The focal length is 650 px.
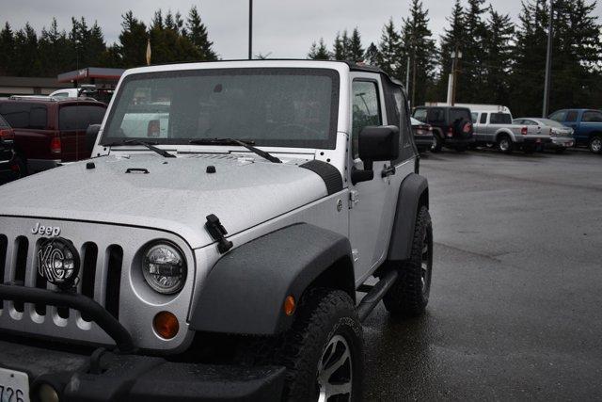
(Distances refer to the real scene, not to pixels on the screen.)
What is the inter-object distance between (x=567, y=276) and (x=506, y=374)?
3.16 meters

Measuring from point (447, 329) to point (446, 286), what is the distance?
1385 mm

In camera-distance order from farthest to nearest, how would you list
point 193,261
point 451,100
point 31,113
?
point 451,100
point 31,113
point 193,261

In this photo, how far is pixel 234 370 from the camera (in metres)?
2.30

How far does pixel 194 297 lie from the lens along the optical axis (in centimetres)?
235

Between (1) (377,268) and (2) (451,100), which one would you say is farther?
(2) (451,100)

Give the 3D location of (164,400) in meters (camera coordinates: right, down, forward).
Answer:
(-0.44, 0.65, 2.10)

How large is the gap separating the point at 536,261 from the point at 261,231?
18.9 feet

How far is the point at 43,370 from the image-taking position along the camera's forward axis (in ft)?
7.39

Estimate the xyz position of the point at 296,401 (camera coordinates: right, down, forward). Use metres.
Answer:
(-0.02, 0.75, 2.42)

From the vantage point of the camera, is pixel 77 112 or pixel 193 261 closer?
pixel 193 261

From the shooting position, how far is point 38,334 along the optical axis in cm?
251

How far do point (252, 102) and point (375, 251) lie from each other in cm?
128

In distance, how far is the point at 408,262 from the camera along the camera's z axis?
4.89 metres

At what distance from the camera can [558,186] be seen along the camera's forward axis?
15500 millimetres

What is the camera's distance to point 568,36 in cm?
5925

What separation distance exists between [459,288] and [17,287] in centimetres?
483

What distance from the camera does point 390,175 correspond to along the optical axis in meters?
4.54

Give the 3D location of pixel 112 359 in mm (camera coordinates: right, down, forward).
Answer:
(-664, 556, 2283)

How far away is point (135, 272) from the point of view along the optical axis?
7.87 ft

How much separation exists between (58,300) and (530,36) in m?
69.3

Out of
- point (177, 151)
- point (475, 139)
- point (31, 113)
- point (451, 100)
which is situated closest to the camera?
point (177, 151)

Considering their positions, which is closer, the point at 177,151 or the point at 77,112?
the point at 177,151
